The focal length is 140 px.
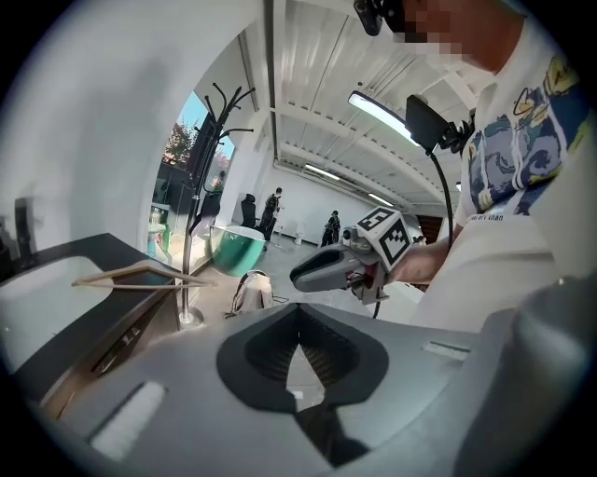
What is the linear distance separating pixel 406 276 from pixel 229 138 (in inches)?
87.20

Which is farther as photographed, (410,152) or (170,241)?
(410,152)

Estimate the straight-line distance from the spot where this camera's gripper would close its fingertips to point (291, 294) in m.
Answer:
1.859

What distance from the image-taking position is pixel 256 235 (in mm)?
2301

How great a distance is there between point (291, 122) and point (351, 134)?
124.0cm

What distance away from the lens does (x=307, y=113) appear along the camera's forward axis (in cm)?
196.6

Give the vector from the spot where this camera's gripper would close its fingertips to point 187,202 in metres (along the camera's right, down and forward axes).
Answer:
(-1.245, -0.435, 1.213)

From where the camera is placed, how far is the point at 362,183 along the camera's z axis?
3.967m

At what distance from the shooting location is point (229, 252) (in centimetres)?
152.1

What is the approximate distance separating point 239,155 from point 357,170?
10.394 feet

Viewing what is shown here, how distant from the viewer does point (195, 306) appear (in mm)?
1038

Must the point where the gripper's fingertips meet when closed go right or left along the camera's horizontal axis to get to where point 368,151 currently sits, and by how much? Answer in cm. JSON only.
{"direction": "right", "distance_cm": 145.0}

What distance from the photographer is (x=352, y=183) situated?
4.217 metres

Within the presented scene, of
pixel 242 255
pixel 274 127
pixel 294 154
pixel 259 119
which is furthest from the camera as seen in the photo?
pixel 294 154

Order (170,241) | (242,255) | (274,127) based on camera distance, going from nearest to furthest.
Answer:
(170,241)
(242,255)
(274,127)

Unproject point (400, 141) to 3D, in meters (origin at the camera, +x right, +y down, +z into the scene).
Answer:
(1.728, -1.620, 1.805)

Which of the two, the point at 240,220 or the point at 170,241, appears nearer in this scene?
the point at 170,241

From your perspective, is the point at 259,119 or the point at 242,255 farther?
the point at 259,119

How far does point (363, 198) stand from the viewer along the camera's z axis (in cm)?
452.1

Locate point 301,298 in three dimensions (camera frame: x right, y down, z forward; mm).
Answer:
(44, 829, 1786)

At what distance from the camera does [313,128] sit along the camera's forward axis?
94.62 inches

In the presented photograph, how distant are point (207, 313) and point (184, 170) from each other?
1.372 meters

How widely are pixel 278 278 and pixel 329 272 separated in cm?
206.3

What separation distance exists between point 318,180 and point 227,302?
4269 millimetres

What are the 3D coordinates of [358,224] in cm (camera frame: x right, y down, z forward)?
(10.2, -2.0, 22.8)

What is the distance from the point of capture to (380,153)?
2.229 meters

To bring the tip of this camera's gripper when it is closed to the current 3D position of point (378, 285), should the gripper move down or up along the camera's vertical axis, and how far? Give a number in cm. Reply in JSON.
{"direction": "down", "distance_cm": 2.8}
